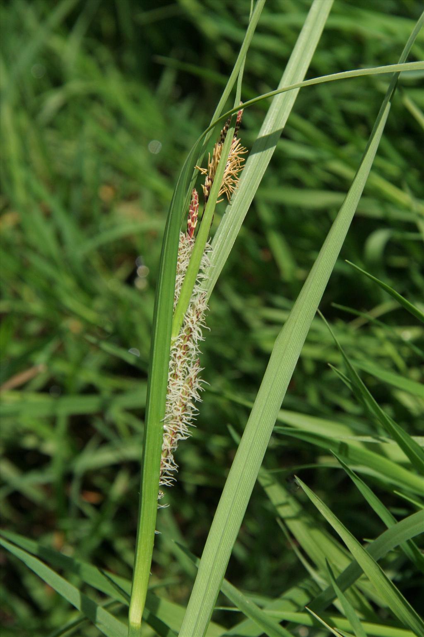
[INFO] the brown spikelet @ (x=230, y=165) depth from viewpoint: 5.7 in
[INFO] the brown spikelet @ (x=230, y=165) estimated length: 0.7 in
